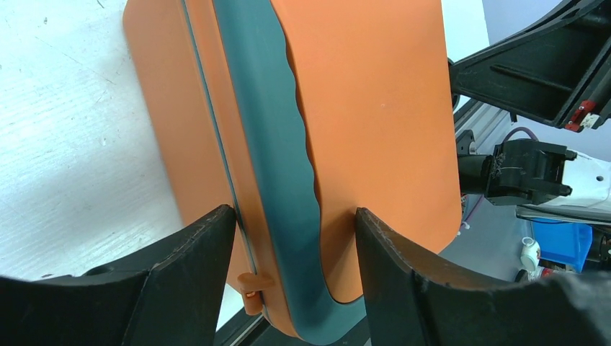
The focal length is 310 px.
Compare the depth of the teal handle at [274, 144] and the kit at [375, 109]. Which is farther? The kit
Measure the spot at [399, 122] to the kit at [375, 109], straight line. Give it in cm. 2.1 cm
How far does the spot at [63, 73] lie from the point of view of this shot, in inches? 7.8 in
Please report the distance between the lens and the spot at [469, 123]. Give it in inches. 21.9 in
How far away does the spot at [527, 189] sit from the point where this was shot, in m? 0.389 m
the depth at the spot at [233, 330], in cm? 28.5 cm
